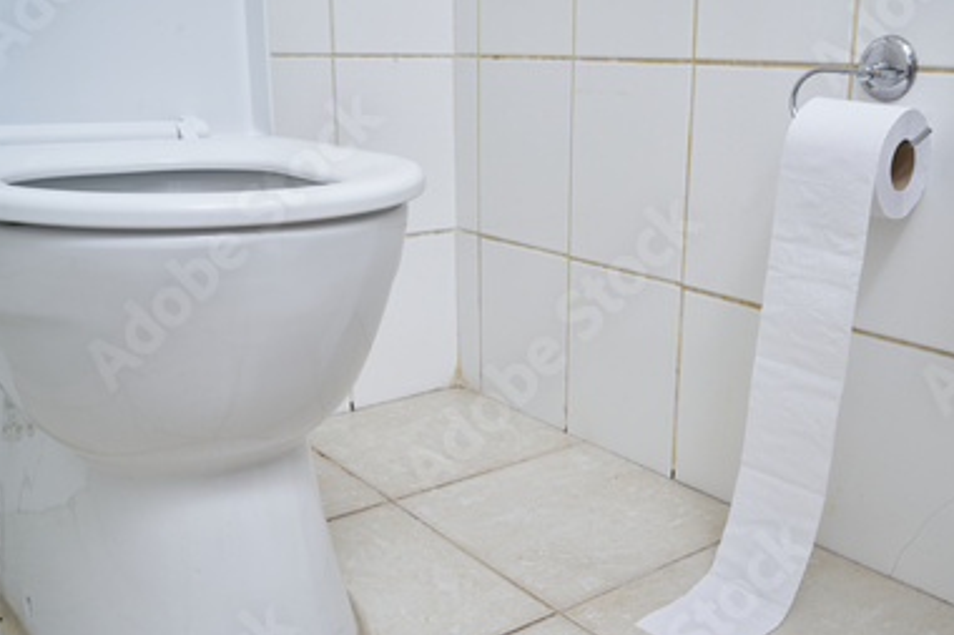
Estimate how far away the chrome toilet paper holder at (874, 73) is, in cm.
93.7
